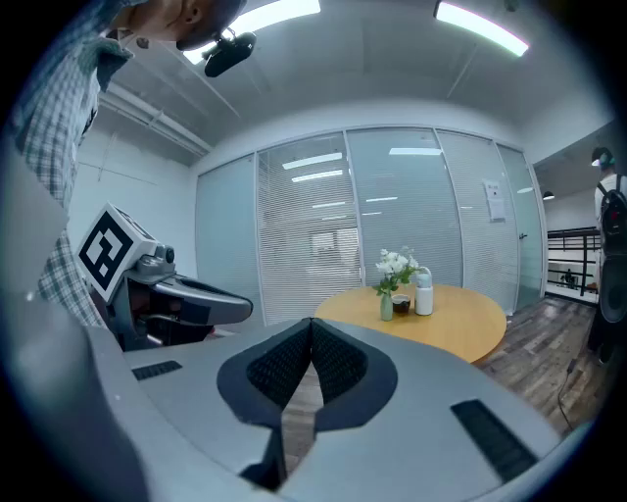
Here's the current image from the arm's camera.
Which of pixel [360, 143] or pixel [179, 254] is the shorter distance from the camera?
Pixel [360, 143]

Tell me how far into the scene pixel [302, 184] sits, measured from the camera. Answer in meters.
1.49 m

How far back from pixel [301, 134] is pixel [186, 269] along the optical axis (meters)?
0.24 m

